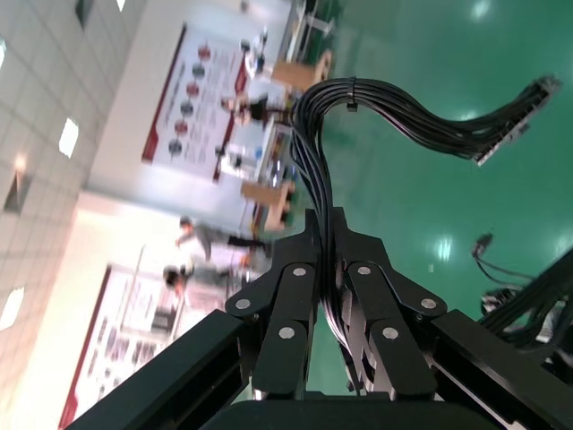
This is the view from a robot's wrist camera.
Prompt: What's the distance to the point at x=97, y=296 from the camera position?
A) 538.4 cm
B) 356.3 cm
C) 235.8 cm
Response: A

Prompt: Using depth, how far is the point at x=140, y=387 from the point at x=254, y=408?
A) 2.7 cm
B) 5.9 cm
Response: A

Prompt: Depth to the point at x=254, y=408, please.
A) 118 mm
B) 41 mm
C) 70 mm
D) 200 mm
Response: C

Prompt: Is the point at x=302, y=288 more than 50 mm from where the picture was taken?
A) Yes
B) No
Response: A

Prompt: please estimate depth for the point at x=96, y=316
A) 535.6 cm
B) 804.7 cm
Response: A

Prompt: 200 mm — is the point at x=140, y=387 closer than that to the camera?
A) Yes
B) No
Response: A

